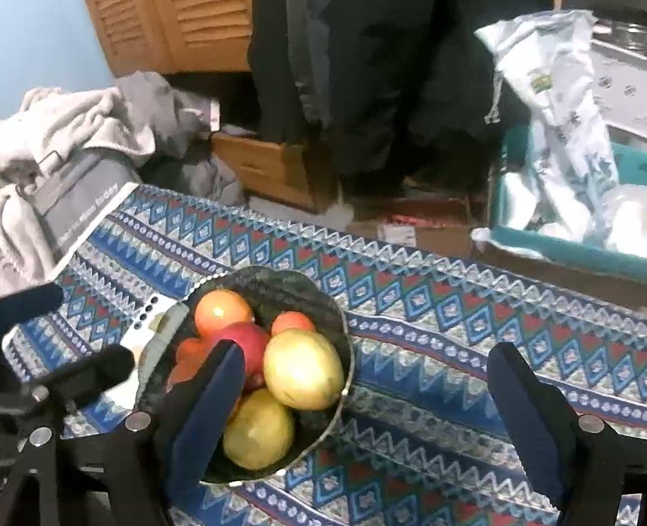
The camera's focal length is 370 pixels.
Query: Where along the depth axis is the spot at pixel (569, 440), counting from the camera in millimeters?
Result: That's 61 millimetres.
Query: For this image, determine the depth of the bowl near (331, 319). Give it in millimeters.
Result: The bowl near (331, 319) sits about 369 millimetres away.
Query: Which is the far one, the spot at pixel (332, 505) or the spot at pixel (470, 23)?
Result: The spot at pixel (470, 23) is more distant.
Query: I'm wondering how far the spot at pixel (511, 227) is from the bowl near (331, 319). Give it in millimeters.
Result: Looks like 325 millimetres.
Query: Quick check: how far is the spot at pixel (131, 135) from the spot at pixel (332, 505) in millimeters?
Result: Roughly 744 millimetres in a straight line.
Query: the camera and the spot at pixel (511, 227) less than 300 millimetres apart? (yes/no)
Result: no
